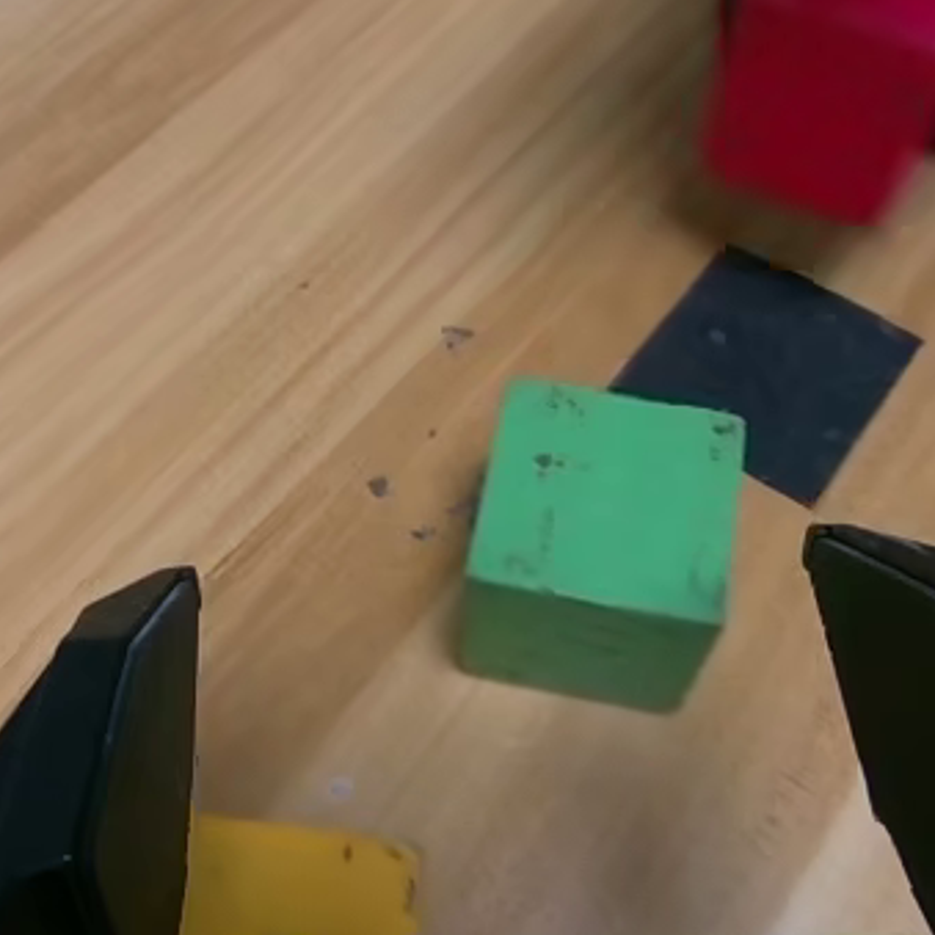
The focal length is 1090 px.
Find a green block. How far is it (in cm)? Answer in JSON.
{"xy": [602, 547], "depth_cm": 16.8}
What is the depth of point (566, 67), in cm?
27.7
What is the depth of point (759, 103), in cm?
20.5
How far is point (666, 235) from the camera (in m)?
0.247
